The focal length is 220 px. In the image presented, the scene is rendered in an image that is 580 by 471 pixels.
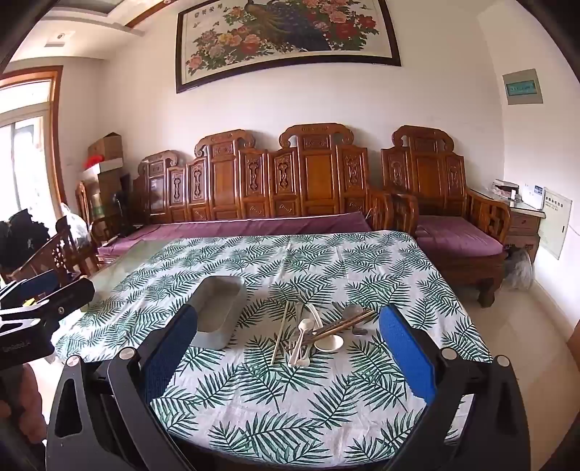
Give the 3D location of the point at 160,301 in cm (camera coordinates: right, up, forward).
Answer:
(-37.5, -16.8, 56.3)

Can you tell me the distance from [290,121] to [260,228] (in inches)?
31.82

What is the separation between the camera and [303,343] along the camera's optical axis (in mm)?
395

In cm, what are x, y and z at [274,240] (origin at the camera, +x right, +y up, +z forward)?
(-5.8, 1.9, 90.2)

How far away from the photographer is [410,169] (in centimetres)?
133.4

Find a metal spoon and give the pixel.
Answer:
[352, 312]

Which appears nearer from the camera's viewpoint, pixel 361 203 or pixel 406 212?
pixel 406 212

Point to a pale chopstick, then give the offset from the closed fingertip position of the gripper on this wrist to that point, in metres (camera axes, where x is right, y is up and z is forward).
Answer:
[277,346], offset (-0.024, -0.165, 0.281)

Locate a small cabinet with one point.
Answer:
(522, 221)

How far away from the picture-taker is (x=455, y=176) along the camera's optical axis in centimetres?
125.8

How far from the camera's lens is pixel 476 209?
1112 millimetres

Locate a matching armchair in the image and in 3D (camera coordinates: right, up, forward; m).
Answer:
(435, 203), at (1.048, 0.295, 1.331)

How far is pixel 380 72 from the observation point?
115.8cm

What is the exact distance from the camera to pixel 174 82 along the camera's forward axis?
4.543 feet

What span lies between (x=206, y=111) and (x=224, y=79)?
29.7 centimetres

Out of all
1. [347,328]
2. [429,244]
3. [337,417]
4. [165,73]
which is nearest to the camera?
[337,417]

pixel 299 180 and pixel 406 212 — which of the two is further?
pixel 299 180

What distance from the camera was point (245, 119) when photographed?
1.47m

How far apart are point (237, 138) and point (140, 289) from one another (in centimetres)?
128.7

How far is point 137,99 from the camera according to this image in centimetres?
146.7

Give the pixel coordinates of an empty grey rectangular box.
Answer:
(218, 315)

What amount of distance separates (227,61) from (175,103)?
0.57m
